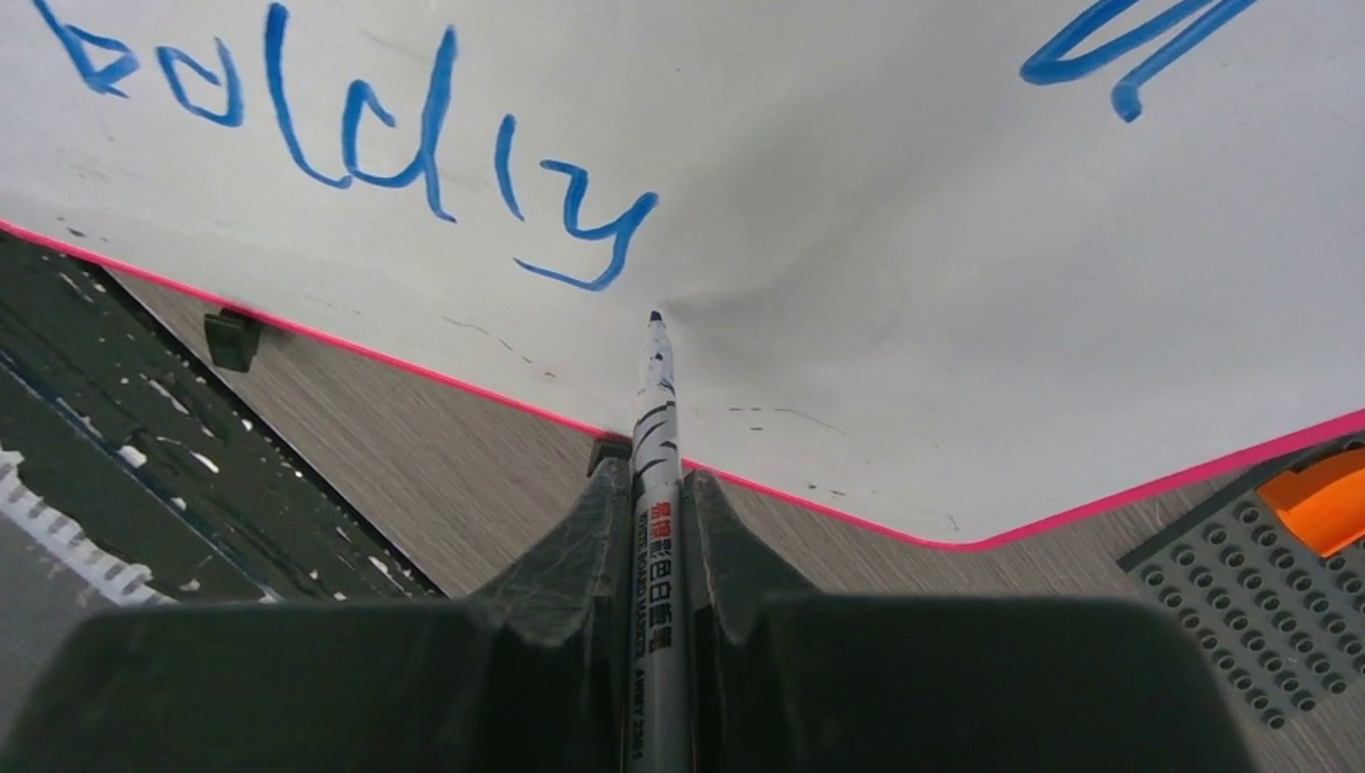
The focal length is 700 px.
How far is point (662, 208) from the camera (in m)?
0.158
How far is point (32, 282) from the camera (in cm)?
29.6
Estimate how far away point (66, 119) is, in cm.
18.9
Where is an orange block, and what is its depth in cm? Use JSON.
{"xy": [1328, 491], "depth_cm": 28.9}
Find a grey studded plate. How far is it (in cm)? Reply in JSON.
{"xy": [1257, 582], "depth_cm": 32.1}
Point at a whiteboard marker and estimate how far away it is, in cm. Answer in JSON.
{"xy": [655, 411], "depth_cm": 15.4}
